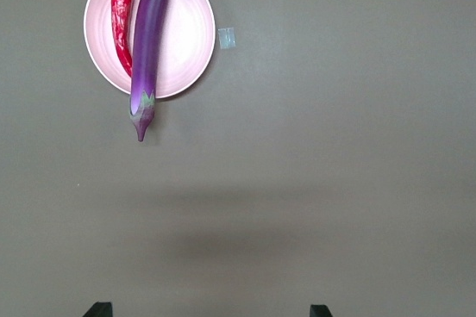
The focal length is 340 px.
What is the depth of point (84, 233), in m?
0.593
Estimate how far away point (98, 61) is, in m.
0.509
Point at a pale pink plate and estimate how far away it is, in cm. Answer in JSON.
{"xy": [189, 34], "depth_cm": 52.0}
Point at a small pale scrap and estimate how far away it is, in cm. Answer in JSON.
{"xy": [227, 39], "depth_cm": 52.5}
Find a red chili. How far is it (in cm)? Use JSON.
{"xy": [121, 26], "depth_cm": 49.9}
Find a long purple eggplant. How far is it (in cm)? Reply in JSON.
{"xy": [149, 44], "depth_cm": 48.4}
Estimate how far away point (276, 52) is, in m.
0.529
